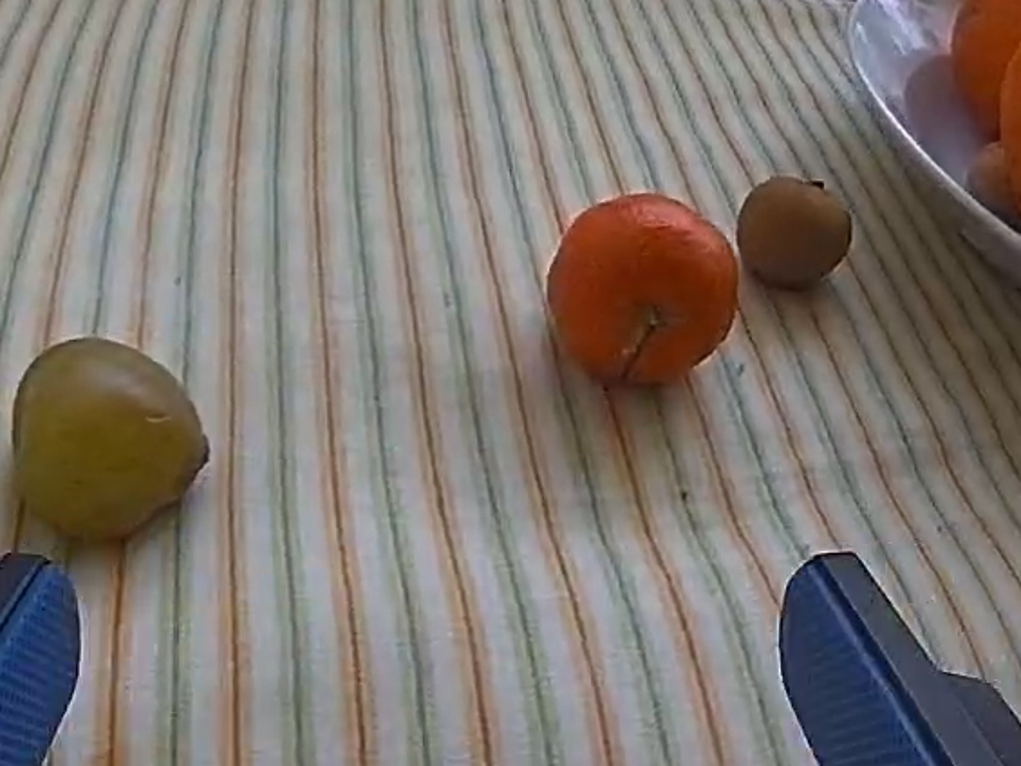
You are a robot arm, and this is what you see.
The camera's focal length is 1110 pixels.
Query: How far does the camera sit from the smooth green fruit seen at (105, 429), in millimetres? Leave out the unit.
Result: 167
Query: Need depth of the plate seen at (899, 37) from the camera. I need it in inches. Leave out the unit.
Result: 12.2
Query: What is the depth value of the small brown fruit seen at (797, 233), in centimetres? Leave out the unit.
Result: 24.1
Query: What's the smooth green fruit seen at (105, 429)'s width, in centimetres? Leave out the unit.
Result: 3.1
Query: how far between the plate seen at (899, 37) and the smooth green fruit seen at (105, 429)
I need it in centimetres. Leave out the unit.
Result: 25.8
